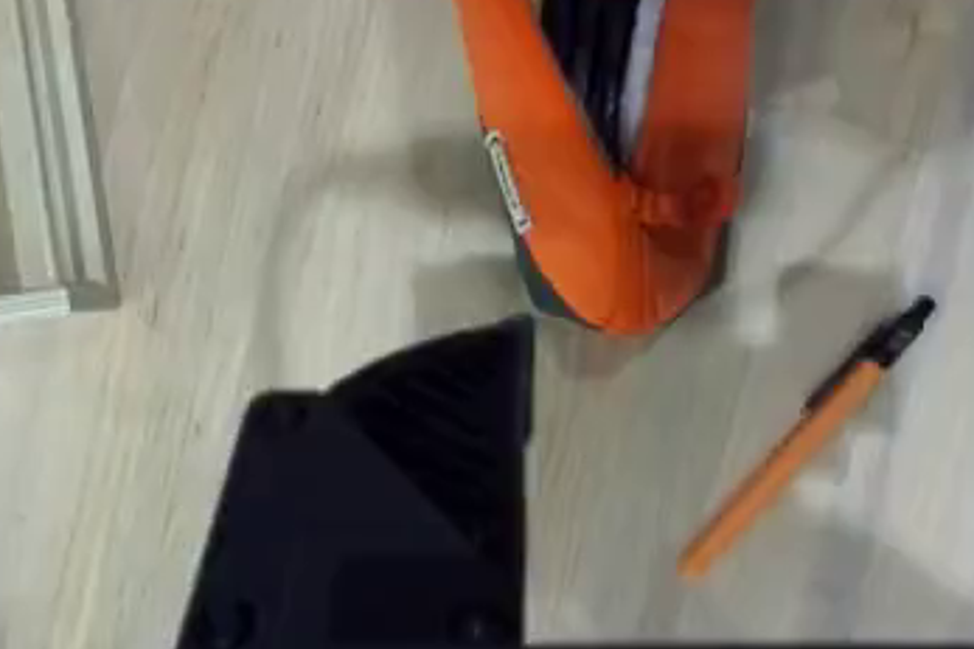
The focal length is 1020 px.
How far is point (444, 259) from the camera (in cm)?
41.5
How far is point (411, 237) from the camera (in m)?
0.416
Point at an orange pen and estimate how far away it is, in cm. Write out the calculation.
Position in the image: (851, 383)
Edges: (681, 567), (930, 300)
Span in the image = √((930 - 681)² + (567 - 300)²) = 365 px
True span ≈ 14.5 cm
Distance from the camera = focal length × true span / span in the image = 1020 × 14.5 / 365 = 40.5 cm
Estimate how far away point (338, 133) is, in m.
0.416
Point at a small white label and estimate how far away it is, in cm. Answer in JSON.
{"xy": [495, 139], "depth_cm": 35.1}
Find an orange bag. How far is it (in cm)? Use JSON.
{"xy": [618, 228], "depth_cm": 32.5}
